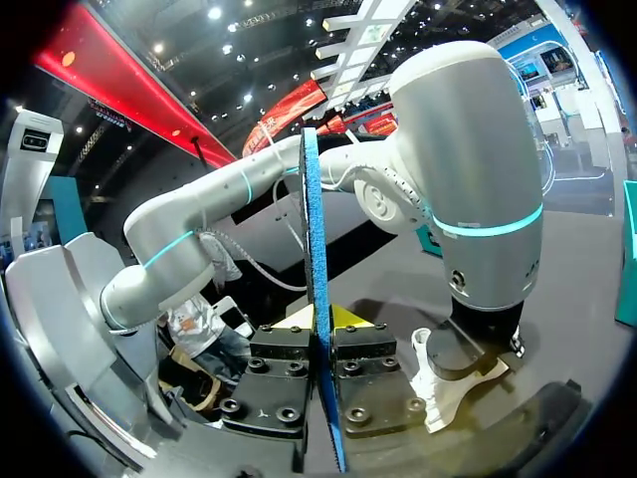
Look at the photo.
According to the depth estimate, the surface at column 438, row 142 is 0.10 m from the camera.
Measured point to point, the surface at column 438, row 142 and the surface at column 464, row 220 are 0.05 m apart.
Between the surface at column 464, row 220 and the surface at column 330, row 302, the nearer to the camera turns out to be the surface at column 464, row 220.
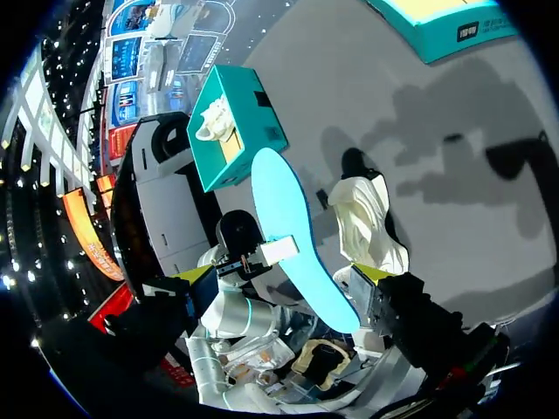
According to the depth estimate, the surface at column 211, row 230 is 2.56 m from the camera.
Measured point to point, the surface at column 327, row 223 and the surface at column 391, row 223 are 0.17 m apart.
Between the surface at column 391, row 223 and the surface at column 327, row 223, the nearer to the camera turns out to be the surface at column 391, row 223.
